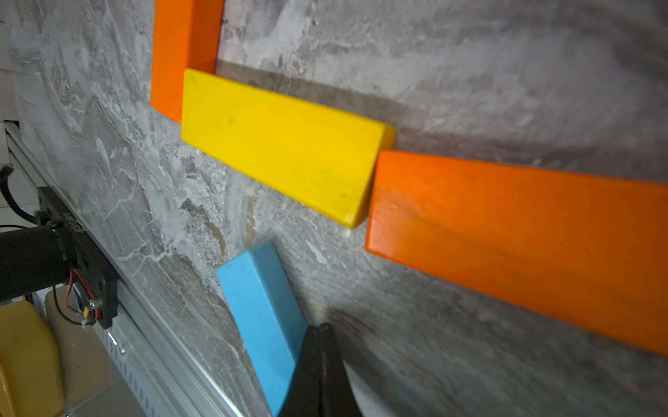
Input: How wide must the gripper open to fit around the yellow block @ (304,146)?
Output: ~2.9 centimetres
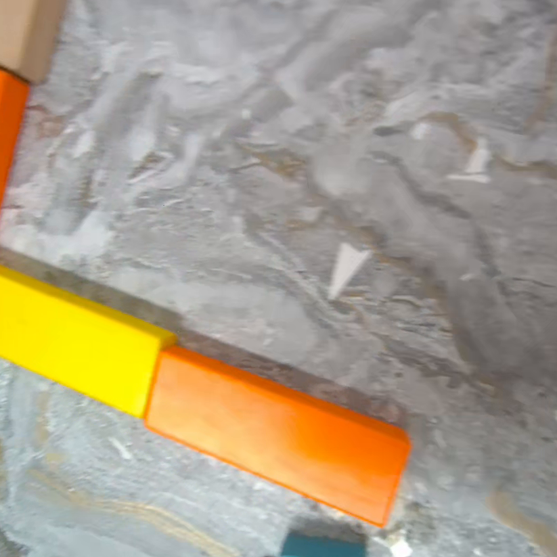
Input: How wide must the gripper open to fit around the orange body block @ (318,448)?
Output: ~3.0 centimetres
